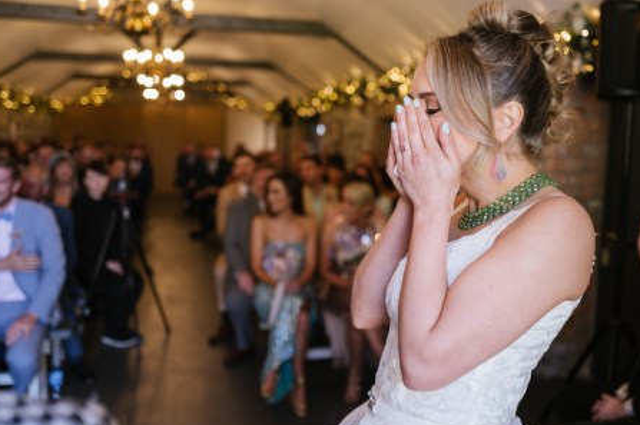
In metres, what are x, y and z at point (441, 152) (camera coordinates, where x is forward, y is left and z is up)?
(1.23, -0.19, 0.10)

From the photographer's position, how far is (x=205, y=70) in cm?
1818

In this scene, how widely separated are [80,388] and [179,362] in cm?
80

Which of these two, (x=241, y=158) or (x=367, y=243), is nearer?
(x=367, y=243)

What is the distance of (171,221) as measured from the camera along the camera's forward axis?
15.9 m

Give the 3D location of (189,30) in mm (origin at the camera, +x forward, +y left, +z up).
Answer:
(11673, 1955, 2731)

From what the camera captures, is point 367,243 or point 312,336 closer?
point 367,243

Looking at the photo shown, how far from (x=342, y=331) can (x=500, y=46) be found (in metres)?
4.07

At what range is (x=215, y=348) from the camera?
592cm

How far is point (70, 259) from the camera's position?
4966 mm

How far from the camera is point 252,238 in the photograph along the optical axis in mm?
5125

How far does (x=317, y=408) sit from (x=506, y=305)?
11.4 feet

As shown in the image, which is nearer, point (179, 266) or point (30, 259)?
point (30, 259)

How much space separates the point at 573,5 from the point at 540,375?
2.42 metres

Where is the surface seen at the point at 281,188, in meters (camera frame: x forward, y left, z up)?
(5.09, 0.25, 0.16)

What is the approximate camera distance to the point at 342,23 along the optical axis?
964 centimetres

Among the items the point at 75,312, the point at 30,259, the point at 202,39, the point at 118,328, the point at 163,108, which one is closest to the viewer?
the point at 30,259

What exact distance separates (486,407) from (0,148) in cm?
855

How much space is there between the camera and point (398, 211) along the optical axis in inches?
59.6

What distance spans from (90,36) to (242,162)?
7391 mm

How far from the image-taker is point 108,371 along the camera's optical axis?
522 centimetres

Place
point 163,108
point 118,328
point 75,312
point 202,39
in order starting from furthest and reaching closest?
point 163,108
point 202,39
point 118,328
point 75,312

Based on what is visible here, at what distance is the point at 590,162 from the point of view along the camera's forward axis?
5.26m
